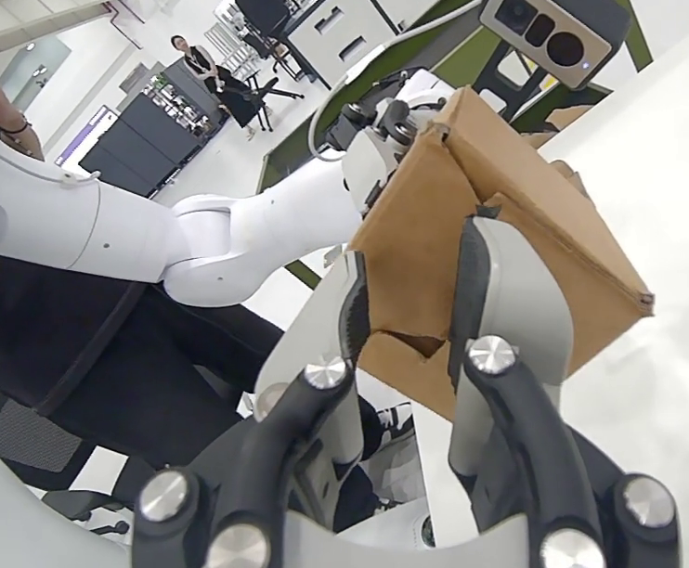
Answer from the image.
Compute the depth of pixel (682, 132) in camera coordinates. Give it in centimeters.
43.6
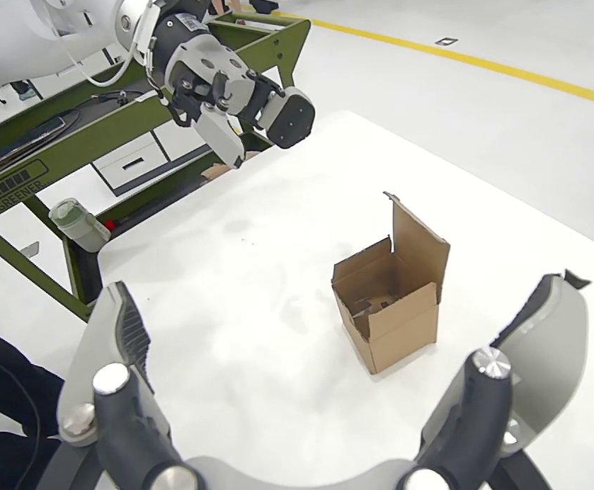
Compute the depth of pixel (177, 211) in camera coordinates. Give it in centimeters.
68.0
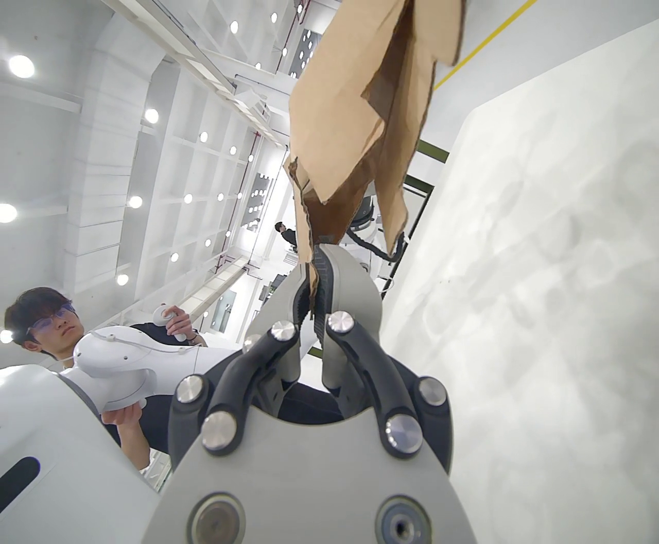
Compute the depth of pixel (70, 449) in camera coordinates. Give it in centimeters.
24.9
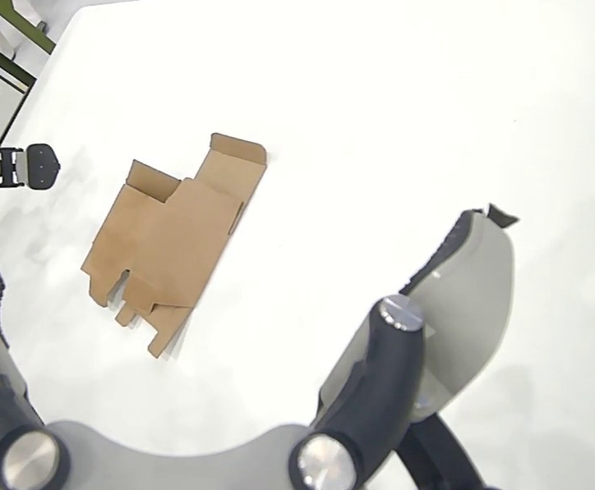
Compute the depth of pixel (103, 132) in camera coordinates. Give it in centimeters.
52.5
